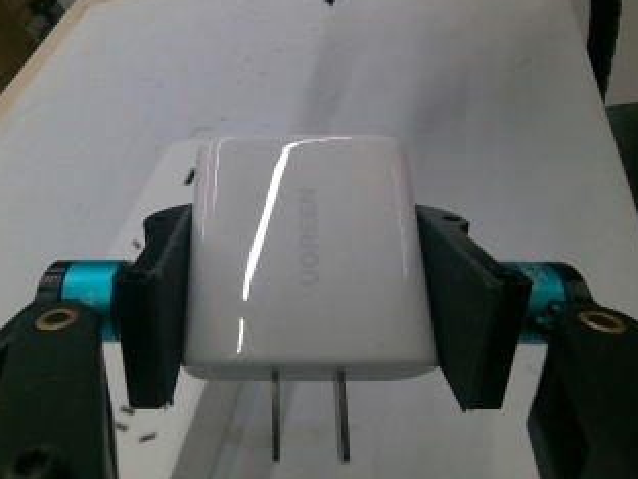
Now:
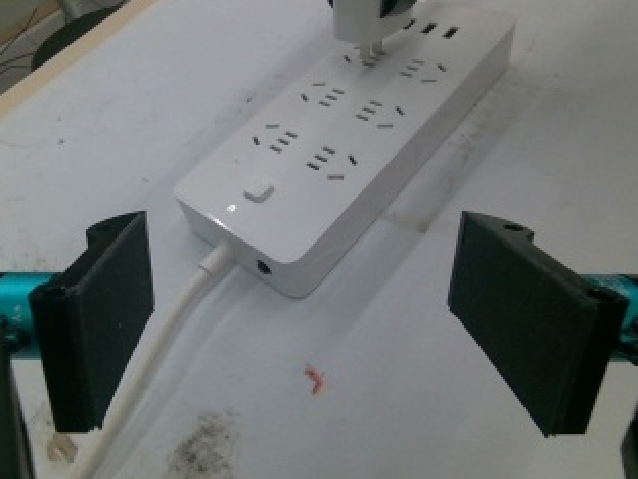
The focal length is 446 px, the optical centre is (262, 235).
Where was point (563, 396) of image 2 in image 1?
on the gripper
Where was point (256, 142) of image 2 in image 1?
hidden
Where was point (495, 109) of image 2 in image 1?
hidden
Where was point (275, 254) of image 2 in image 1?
out of view
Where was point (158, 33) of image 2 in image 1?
out of view
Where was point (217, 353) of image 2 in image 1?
out of view
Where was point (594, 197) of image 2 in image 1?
hidden
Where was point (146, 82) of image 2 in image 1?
out of view
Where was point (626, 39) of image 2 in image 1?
[407, 118]
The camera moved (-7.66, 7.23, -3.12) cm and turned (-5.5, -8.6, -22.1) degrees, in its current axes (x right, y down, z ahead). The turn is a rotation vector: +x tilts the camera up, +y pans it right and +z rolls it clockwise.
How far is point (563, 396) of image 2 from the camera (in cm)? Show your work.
Match in image 1: it moves with the camera, so can't triangulate
Depth ≈ 7.4 cm
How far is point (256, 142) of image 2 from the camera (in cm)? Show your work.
Match in image 1: hidden, so can't triangulate
Depth ≈ 24.2 cm
